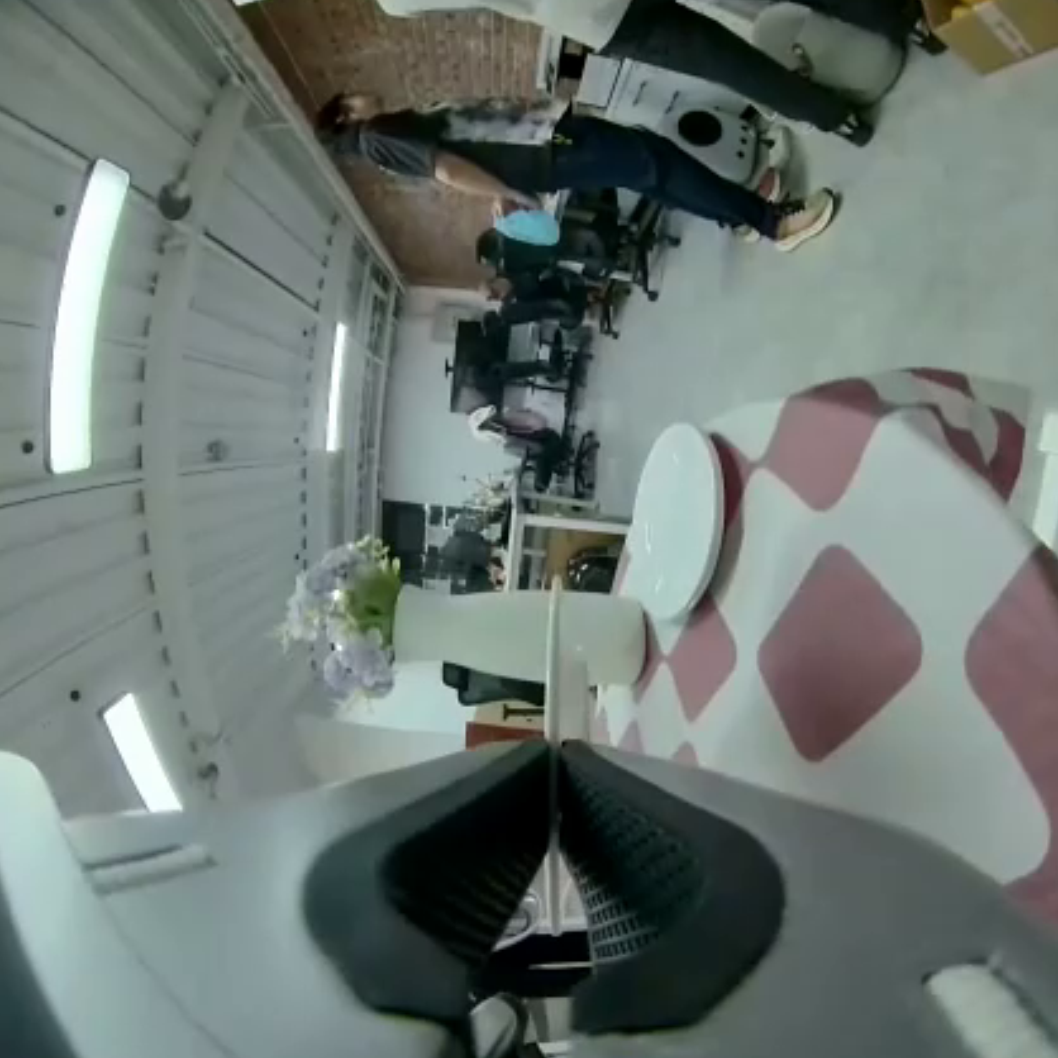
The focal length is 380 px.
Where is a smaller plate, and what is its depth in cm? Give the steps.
Position in the image: (674, 520)
Edges: (656, 626), (698, 428)
Size in pixels = √((698 − 656)² + (626 − 428)²) = 202 px
True size ≈ 15.2 cm
Depth = focal length × true size / size in pixels = 380 × 15.2 / 202 = 28.6 cm
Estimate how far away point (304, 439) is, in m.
3.356
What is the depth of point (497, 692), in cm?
232.3
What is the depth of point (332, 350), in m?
2.923
